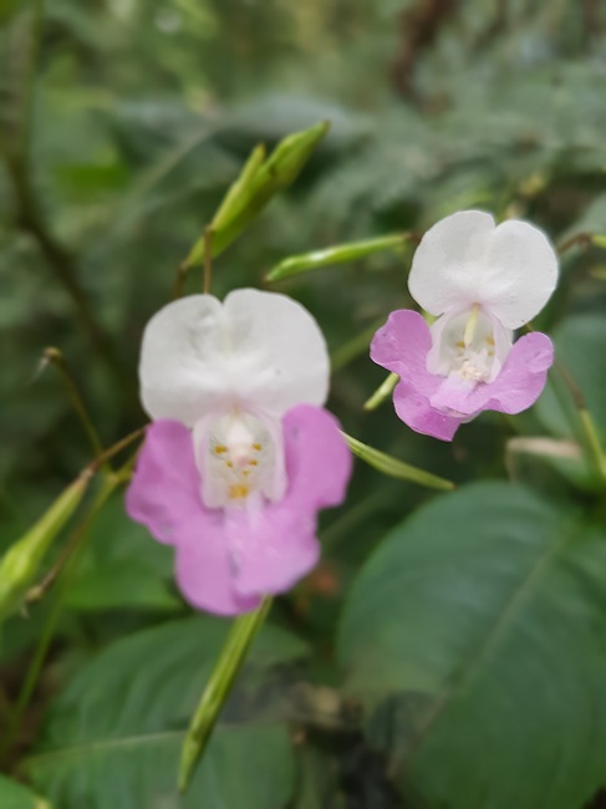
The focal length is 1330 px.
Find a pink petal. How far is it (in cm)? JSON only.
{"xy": [183, 519], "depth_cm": 13.6}
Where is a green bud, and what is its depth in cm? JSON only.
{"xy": [335, 255], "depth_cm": 16.5}
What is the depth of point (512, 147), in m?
0.256
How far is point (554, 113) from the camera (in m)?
0.243
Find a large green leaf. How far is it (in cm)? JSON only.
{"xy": [153, 721], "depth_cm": 19.1}
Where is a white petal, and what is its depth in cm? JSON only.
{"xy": [232, 356], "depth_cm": 14.1}
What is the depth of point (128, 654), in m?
0.201
